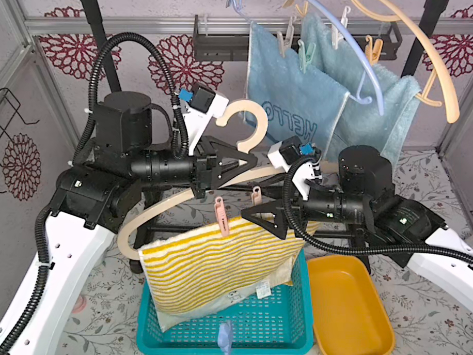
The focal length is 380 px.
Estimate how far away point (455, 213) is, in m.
1.09
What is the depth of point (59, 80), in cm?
108.0
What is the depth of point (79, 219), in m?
0.43
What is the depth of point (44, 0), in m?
0.91
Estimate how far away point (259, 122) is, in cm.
55.3
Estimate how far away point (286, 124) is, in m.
0.82
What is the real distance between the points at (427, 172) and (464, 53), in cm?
35.0
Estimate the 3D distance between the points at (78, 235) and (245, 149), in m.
0.26
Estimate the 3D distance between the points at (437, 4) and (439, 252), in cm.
38.9
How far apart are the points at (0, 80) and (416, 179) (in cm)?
113.5
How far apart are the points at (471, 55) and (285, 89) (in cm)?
62.2
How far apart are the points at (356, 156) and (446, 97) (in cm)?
17.5
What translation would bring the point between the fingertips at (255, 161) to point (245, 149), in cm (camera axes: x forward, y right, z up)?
-1.2, -1.6, 1.8
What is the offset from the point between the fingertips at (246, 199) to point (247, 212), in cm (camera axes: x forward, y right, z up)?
-3.5, 0.1, -2.0
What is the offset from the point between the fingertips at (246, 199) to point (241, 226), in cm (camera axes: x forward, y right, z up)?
1.3, -0.8, -4.7
